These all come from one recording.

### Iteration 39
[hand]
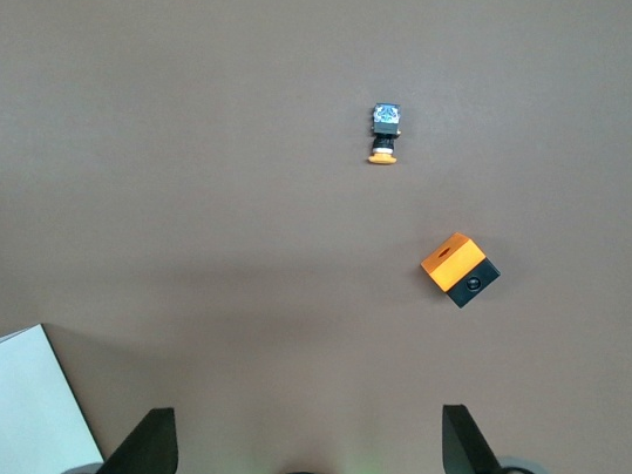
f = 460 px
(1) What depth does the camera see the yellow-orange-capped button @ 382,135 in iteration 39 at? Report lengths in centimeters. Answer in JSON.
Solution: {"value_cm": 62.2}
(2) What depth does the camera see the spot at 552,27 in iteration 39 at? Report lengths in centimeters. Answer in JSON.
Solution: {"value_cm": 60.7}

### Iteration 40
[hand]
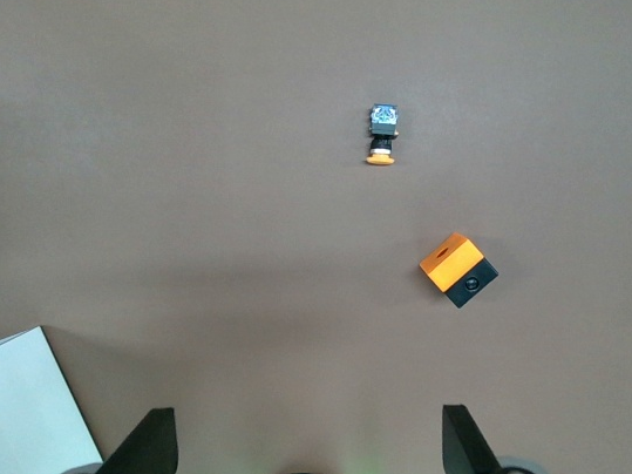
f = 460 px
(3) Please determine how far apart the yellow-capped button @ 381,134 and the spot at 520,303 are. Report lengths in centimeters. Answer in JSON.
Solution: {"value_cm": 32.7}
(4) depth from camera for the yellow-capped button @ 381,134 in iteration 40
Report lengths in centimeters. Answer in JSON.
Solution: {"value_cm": 61.8}
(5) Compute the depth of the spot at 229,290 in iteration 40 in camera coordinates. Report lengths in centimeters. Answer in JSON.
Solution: {"value_cm": 69.1}

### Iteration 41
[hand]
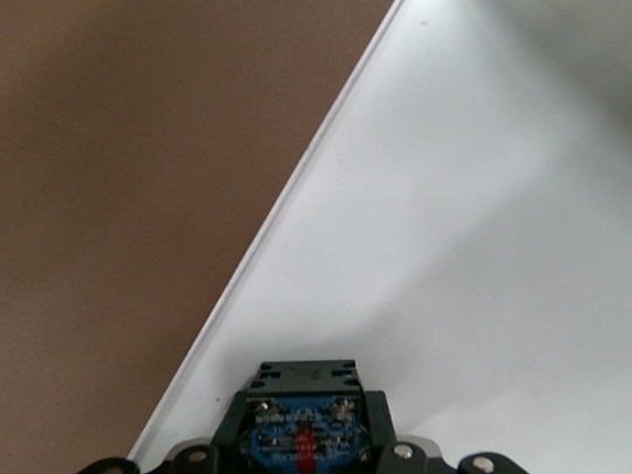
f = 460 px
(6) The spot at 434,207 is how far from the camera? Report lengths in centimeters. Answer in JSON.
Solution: {"value_cm": 15.4}
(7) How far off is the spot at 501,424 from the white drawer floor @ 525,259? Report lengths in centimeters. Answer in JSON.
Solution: {"value_cm": 6.2}
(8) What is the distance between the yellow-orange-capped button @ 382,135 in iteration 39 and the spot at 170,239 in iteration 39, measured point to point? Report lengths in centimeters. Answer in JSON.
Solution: {"value_cm": 34.5}

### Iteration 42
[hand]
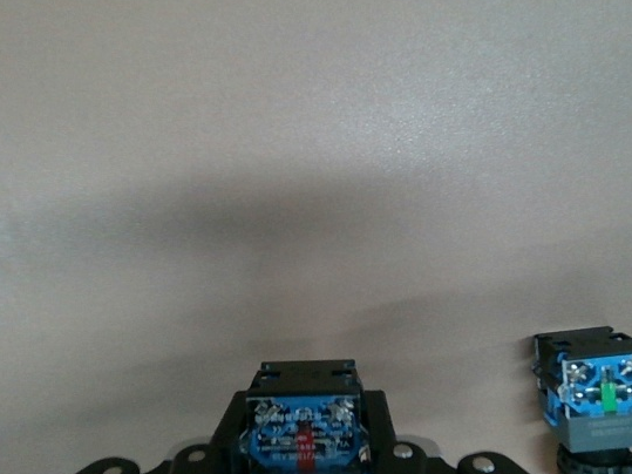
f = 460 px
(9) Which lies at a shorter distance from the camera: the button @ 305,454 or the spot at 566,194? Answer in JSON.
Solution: {"value": "button @ 305,454"}
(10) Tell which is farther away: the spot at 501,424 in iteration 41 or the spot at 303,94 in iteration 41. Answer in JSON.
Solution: {"value": "spot at 303,94 in iteration 41"}
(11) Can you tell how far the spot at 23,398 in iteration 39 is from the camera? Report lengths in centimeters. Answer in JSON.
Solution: {"value_cm": 62.7}
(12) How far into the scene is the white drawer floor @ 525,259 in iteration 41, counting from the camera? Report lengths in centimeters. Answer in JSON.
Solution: {"value_cm": 15.7}
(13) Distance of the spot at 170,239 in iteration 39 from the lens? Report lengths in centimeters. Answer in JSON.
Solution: {"value_cm": 68.5}
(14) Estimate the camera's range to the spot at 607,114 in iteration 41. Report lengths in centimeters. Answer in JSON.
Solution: {"value_cm": 15.0}
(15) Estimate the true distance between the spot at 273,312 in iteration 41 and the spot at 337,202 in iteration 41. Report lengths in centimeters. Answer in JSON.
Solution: {"value_cm": 4.3}
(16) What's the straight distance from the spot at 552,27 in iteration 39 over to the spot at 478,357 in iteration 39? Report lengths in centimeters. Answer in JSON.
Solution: {"value_cm": 48.3}
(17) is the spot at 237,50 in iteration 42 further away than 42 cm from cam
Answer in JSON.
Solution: {"value": false}
